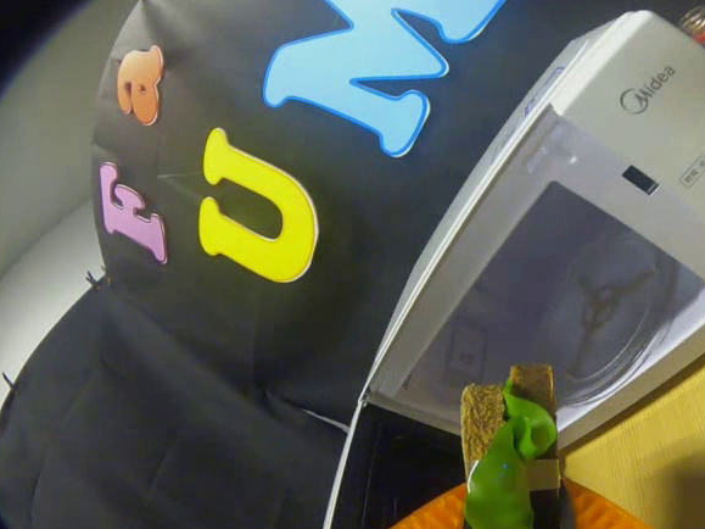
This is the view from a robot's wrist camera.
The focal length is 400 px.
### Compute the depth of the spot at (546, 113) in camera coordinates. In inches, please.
6.5 inches or so.

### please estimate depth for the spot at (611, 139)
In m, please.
The spot at (611, 139) sits about 0.140 meters away.

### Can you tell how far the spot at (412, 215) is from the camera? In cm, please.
It's 62.0 centimeters away.

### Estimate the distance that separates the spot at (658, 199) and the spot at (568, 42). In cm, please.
About 36.3 centimeters, straight-line.

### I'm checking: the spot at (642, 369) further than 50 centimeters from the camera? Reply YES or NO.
NO

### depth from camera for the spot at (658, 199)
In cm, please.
Depth: 16.1 centimeters.

